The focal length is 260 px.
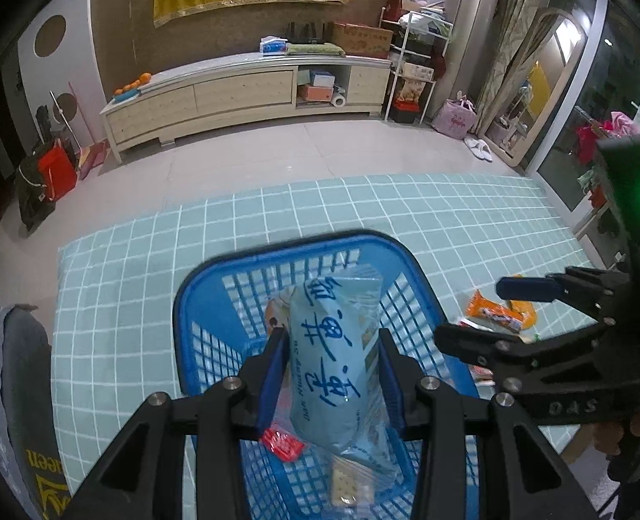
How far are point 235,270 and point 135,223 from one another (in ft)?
0.977

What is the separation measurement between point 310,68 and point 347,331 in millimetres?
1542

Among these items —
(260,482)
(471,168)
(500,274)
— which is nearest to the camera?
(260,482)

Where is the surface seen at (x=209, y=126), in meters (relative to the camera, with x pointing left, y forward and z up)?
(0.622, 1.211, 0.748)

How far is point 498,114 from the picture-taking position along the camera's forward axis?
4.952ft

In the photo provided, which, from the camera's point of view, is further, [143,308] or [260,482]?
[143,308]

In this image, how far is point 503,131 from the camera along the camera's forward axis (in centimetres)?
155.3

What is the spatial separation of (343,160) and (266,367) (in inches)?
48.21

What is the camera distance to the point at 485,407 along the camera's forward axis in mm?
59

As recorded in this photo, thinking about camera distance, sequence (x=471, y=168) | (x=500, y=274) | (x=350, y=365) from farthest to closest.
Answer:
(x=471, y=168)
(x=500, y=274)
(x=350, y=365)

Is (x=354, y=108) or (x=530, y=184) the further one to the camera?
(x=354, y=108)

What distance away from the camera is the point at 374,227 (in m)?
0.364

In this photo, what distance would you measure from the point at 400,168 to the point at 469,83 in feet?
3.422

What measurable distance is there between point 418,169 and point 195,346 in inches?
52.77

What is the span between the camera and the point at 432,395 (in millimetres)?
66

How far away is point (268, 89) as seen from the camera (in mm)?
1154

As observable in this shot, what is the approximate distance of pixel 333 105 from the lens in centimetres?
135.7

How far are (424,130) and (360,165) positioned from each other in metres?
0.740

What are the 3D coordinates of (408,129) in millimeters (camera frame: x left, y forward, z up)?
(-573, 1463, 855)

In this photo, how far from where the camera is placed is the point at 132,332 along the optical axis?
247 millimetres

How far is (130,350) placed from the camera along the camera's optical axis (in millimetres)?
235

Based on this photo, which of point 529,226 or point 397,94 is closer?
point 529,226

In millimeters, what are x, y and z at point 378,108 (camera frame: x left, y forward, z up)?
(-374, 1448, 995)
